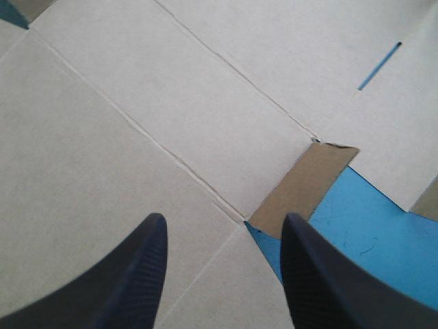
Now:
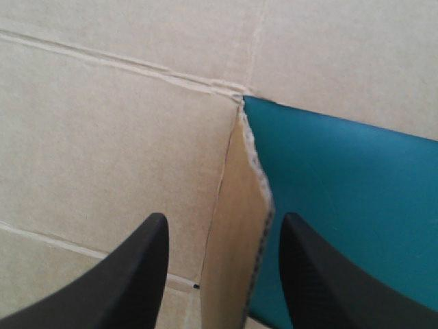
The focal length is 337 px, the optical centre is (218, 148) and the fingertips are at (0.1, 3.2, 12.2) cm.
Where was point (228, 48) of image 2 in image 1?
[320, 117]
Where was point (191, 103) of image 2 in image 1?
[291, 131]
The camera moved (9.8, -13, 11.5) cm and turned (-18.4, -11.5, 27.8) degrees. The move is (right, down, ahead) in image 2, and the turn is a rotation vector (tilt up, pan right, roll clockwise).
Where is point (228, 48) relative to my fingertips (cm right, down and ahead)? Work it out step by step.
Same point in image 1: (320, 117)
Lens distortion: small
Corrected for the turn = (320, 117) rotated by (18.4, 11.5, -27.8) degrees = (353, -78)
Parallax in y = -78 - 48 = -126 px
Pixels from centre = -78 - 148 = -226 px
Depth = (focal length * move down - pixels from centre * move ahead) / parallax = (337 * (-13) - (-226) * 11.5) / (-126) = (-4381 - (-2599)) / (-126) = -1782 / (-126) = 14.1 cm
Right of the camera = (x - centre x) * depth / focal length = (228 - 218) * 14.1 / 337 = 0.4 cm
Down from the camera = (y - centre y) * depth / focal length = (48 - 148) * 14.1 / 337 = -4.2 cm
From the fingertips = (right, down, depth) - fingertips = (0.4, -4.2, 14.1) - (0.1, 3.2, 12.2) = (0.3, -7.4, 1.9) cm
Between the fingers? no
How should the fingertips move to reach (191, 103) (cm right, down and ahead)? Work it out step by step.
Same point in image 1: (291, 131)
Lens distortion: small
Corrected for the turn = (291, 131) rotated by (18.4, 11.5, -27.8) degrees = (326, -41)
Parallax in y = -41 - 103 = -144 px
Pixels from centre = -41 - 148 = -189 px
Depth = (focal length * move down - pixels from centre * move ahead) / parallax = (337 * (-13) - (-189) * 11.5) / (-144) = (-4381 - (-2173.5)) / (-144) = -2207.5 / (-144) = 15.3 cm
Right of the camera = (x - centre x) * depth / focal length = (191 - 218) * 15.3 / 337 = -1.2 cm
Down from the camera = (y - centre y) * depth / focal length = (103 - 148) * 15.3 / 337 = -2.0 cm
From the fingertips = (right, down, depth) - fingertips = (-1.2, -2.0, 15.3) - (0.1, 3.2, 12.2) = (-1.3, -5.2, 3.1) cm
Between the fingers? no
